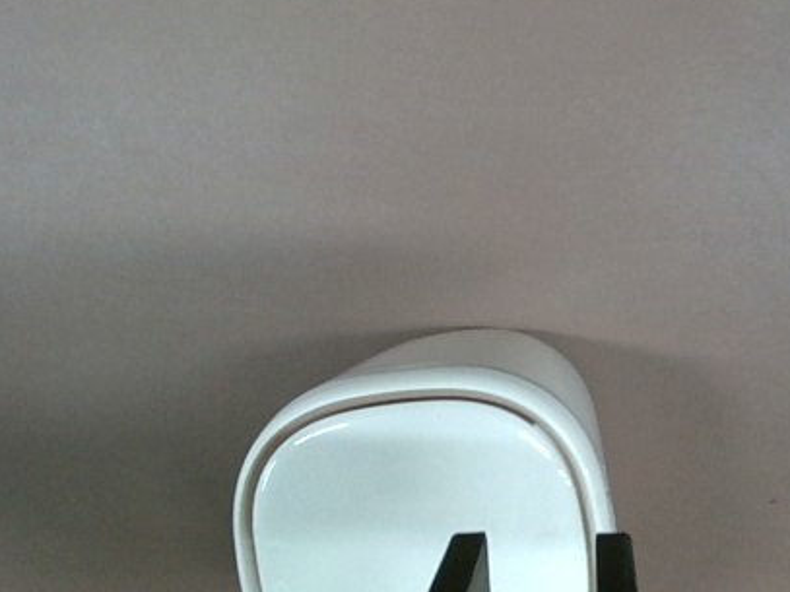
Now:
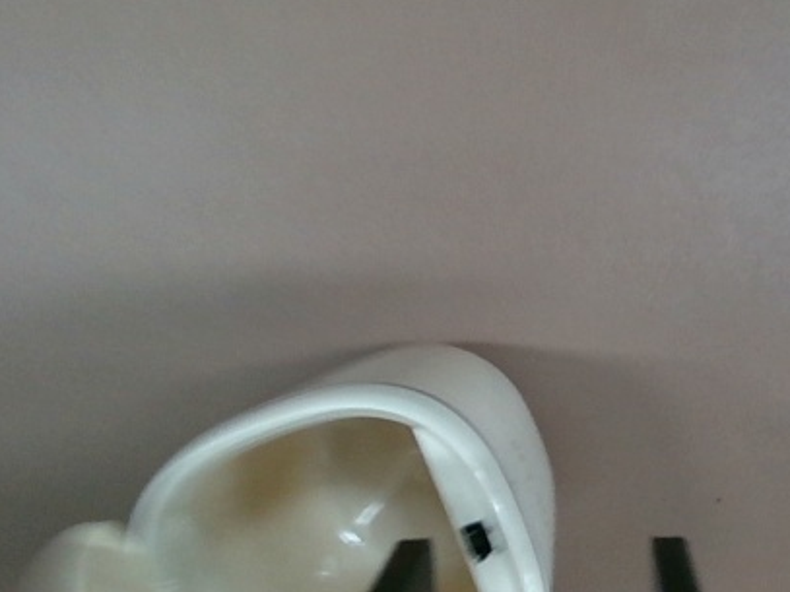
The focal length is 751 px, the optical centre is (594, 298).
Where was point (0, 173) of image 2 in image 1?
[94, 129]
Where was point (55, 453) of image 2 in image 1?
[126, 407]
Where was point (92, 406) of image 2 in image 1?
[165, 365]
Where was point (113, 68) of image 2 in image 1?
[212, 34]
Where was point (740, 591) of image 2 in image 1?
out of view
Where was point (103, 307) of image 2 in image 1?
[184, 268]
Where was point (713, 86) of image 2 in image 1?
out of view
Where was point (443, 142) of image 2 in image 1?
[532, 131]
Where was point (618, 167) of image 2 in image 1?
[703, 168]
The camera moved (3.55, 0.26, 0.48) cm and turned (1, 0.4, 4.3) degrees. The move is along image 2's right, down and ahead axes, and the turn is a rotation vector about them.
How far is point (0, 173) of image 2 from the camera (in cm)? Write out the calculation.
Match in image 1: (94, 129)
Lens distortion: too large to triangulate
Estimated depth ≈ 37.2 cm
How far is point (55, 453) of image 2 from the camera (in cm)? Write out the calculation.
Match in image 1: (126, 407)
Lens distortion: too large to triangulate
Estimated depth ≈ 38.9 cm
